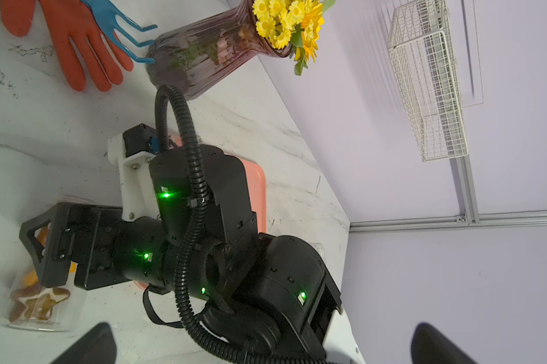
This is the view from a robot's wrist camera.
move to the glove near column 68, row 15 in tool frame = left: 0.243 metres, up: 0.087 metres, forward: 0.341 metres
